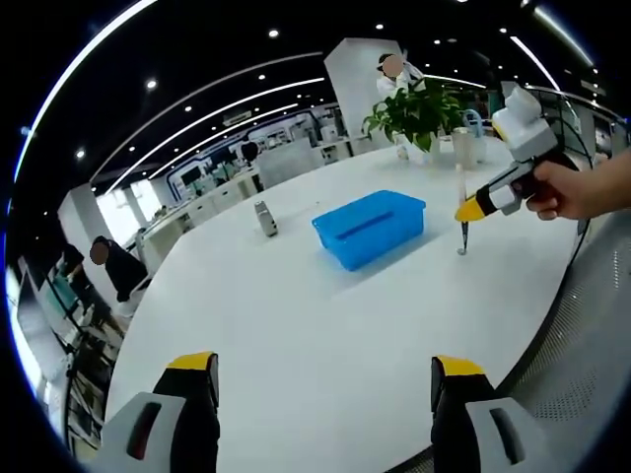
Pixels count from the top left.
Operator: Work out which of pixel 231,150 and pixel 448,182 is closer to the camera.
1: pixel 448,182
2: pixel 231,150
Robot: 1
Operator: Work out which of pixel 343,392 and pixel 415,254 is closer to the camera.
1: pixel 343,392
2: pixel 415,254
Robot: 1
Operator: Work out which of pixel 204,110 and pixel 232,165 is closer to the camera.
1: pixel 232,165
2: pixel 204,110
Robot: 2
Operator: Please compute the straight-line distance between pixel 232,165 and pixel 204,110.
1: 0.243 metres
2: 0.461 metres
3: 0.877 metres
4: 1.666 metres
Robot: 4
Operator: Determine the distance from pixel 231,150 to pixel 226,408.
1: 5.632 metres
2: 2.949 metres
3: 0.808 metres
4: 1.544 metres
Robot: 1
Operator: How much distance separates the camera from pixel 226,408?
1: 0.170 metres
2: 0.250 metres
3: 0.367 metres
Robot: 1
